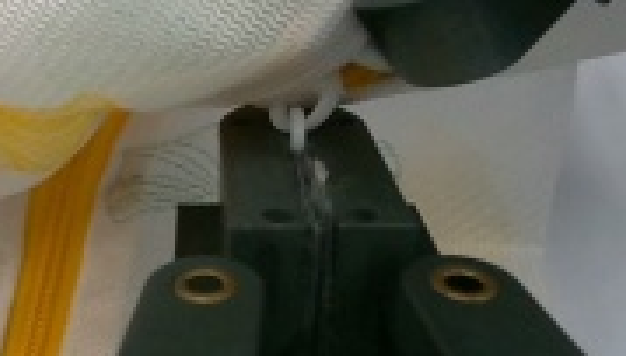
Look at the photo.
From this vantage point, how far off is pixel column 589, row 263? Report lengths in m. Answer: 0.162 m from the camera.
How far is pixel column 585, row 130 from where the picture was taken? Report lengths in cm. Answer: Pixel column 585, row 130 sits about 18.4 cm away.
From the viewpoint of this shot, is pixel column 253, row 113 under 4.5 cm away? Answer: No.
